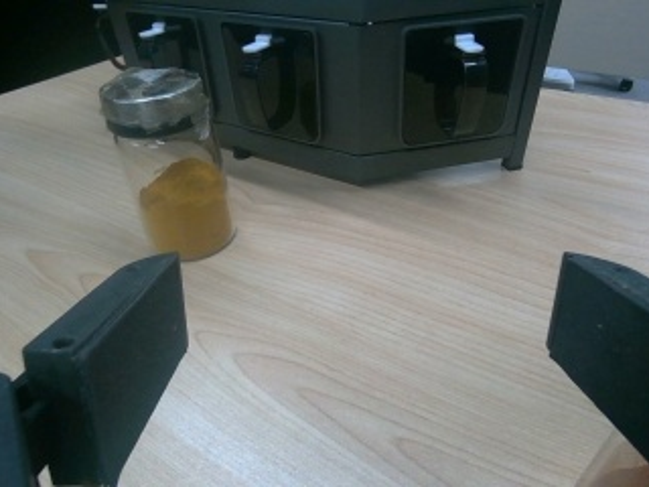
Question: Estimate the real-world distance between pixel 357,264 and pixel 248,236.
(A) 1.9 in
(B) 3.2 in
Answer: (B) 3.2 in

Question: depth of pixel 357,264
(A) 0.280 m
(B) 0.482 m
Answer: (A) 0.280 m

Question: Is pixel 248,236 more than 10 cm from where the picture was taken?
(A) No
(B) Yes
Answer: (B) Yes

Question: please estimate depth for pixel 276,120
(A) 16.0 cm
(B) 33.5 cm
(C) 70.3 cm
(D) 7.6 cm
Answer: (B) 33.5 cm

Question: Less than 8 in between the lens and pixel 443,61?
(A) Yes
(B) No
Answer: (B) No

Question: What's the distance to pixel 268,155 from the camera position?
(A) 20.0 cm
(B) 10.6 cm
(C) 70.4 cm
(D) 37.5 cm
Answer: (D) 37.5 cm

